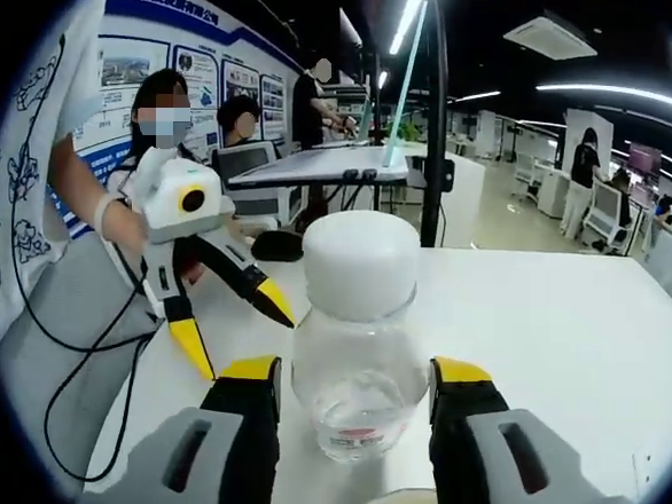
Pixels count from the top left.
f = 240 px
how much further is the point at x=247, y=113 than the point at x=171, y=202 from the cam Approximately 90.6 cm.
Could you estimate how far the point at x=227, y=70 is from the camera? Approximately 182.7 cm.
i need the depth for the point at x=348, y=100 The point at x=348, y=100 sits about 414.0 cm away.
What's the camera depth reading for the point at x=206, y=247? Approximately 21.2 cm.
Estimate the camera's range to the point at x=213, y=143. 191.9 cm, roughly.
23 cm — is the point at x=482, y=256 closer than that to the camera? (Y/N) N
